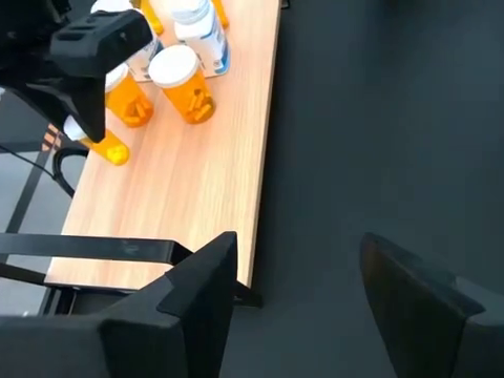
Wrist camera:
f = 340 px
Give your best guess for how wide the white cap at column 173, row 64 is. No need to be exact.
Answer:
Approx. 0.05 meters.
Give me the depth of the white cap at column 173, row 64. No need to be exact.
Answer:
Approx. 0.30 meters.
